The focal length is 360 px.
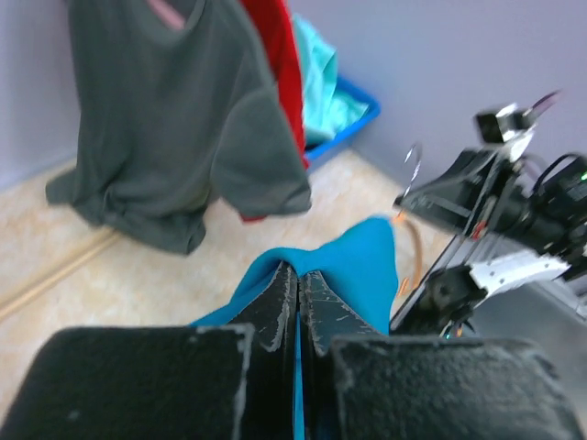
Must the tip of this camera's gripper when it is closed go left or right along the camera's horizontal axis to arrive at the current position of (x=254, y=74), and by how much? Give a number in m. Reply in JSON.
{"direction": "left", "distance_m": 0.043}

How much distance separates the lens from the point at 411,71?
776 mm

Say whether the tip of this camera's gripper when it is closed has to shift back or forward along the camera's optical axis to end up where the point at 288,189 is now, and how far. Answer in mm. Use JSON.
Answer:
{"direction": "forward", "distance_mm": 284}

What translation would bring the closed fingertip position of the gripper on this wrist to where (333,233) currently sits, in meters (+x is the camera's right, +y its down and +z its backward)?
(0.075, 0.008, -0.627)

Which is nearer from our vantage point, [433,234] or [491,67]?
[491,67]

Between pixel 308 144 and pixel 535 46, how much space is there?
442mm

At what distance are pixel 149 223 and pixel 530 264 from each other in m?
0.678

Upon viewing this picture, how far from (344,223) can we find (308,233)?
0.089 metres

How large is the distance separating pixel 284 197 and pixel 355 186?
462 millimetres

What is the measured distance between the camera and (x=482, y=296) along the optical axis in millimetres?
576

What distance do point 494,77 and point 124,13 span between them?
0.642 m

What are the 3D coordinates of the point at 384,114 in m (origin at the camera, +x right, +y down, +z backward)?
(0.210, -0.259, -0.868)

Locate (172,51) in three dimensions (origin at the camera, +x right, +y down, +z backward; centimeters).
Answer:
(-15.1, -20.4, -42.8)

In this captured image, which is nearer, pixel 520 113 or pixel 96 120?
pixel 520 113

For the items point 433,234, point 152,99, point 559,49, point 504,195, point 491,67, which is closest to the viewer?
point 504,195

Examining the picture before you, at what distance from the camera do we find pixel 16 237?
638 mm

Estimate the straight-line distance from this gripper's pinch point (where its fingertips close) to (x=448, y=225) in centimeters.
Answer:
30.0

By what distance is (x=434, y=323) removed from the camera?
0.657m

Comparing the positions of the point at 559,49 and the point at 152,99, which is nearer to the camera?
the point at 152,99

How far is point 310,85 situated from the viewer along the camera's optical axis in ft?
2.385

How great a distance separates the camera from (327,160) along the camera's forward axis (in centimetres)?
88.4

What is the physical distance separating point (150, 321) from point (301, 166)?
15.25 inches

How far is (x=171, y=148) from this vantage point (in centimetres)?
57.2

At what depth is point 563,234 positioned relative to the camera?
420mm

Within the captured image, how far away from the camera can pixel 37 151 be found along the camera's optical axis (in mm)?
730

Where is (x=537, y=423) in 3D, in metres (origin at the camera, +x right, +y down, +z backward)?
(0.019, 0.016, -0.029)

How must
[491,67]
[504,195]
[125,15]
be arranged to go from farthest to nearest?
[491,67], [125,15], [504,195]
